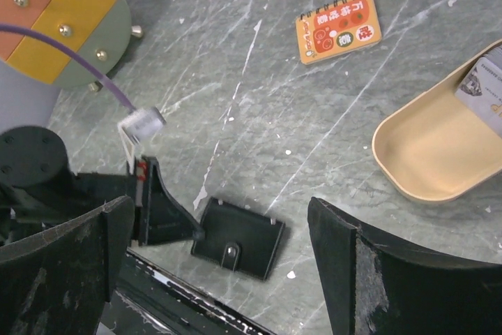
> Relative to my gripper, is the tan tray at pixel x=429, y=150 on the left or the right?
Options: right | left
right
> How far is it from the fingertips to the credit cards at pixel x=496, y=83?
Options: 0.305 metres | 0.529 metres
0.305 metres
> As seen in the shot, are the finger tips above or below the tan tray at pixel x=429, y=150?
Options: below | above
below
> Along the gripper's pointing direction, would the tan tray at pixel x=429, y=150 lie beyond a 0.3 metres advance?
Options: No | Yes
No
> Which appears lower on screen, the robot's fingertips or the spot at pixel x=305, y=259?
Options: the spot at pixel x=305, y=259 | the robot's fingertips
the spot at pixel x=305, y=259
